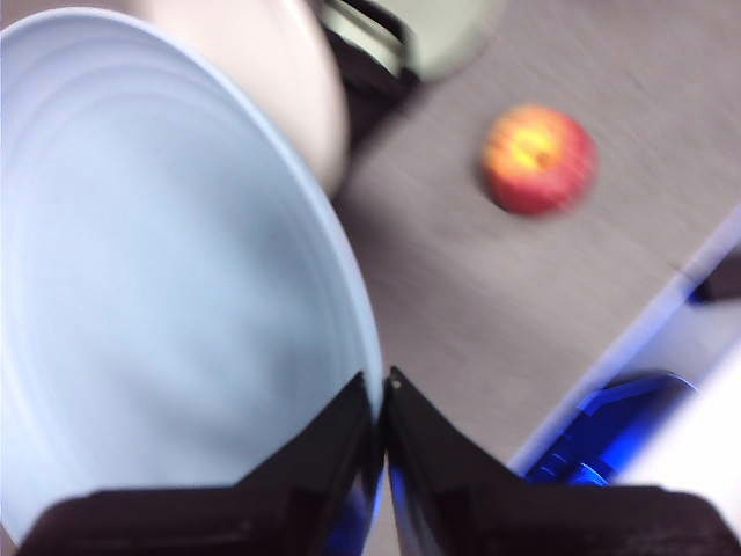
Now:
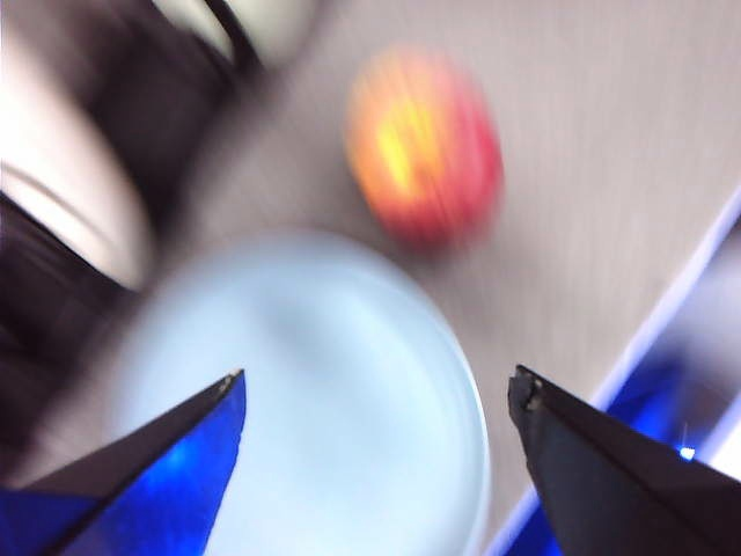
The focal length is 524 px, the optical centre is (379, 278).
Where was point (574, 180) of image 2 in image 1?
[635, 191]
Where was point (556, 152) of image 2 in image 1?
[623, 171]
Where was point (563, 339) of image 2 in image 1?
[620, 299]
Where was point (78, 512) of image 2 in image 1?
on the gripper
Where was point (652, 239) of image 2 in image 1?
[687, 236]
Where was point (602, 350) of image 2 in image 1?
[647, 308]
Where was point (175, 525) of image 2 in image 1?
on the gripper
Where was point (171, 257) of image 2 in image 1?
hidden
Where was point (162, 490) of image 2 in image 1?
on the gripper
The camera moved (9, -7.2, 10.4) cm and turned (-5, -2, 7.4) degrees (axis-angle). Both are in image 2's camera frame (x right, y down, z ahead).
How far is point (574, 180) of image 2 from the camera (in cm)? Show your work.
Match in image 1: (635, 191)
Lens distortion: small
With the camera's turn undone = (635, 191) rotated by (5, 2, -7.4) degrees = (647, 106)
Parallax in y = 106 - 180 = -74 px
Pixels from centre = 106 - 278 = -172 px
Depth = (focal length · move down - pixels from centre · move ahead) / parallax = (524 · (-7.2) - (-172) · 10.4) / (-74) = (-3772.8 - (-1788.8)) / (-74) = -1984 / (-74) = 26.8 cm
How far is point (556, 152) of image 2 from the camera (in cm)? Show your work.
Match in image 1: (623, 171)
Lens distortion: small
With the camera's turn undone = (623, 171) rotated by (5, 2, -7.4) degrees = (632, 87)
Parallax in x = 632 - 556 = 76 px
Pixels from centre = 632 - 379 = 253 px
Depth = (focal length · move right - pixels from centre · move ahead) / parallax = (524 · 9 - 253 · 10.4) / 76 = (4716 - 2631.2) / 76 = 2084.8 / 76 = 27.4 cm
